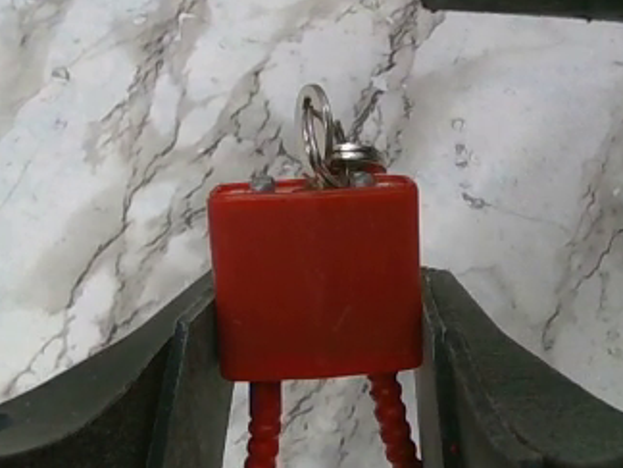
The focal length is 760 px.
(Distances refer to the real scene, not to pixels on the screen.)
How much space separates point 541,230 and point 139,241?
0.500ft

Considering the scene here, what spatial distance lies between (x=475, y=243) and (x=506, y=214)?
0.018m

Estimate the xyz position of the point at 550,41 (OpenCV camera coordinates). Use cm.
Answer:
(10.6, -8.5, 32.4)

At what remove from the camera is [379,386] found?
0.125 m

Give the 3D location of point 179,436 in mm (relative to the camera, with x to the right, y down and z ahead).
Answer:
(-16, 25, 97)

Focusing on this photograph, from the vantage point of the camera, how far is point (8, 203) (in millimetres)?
293

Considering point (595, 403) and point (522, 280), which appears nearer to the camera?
point (595, 403)

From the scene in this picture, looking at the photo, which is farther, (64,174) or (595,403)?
(64,174)

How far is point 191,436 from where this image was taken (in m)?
0.104

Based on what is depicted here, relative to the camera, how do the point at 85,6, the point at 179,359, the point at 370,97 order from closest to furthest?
1. the point at 179,359
2. the point at 370,97
3. the point at 85,6

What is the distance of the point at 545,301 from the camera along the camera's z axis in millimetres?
274

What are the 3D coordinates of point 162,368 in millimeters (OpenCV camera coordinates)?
(-19, 17, 97)

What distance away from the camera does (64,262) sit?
0.926ft

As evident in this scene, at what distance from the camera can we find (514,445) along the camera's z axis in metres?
0.065

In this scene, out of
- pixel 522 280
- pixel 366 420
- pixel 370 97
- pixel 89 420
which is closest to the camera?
pixel 89 420

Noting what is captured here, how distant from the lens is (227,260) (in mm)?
118

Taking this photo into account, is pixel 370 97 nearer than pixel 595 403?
No

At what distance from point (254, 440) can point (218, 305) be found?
25mm

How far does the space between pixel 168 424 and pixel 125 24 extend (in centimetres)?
27.0

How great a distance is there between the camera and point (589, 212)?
0.949 feet

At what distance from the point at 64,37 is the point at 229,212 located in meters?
0.242

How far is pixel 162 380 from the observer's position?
0.312 ft

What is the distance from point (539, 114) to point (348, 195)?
21.7 cm
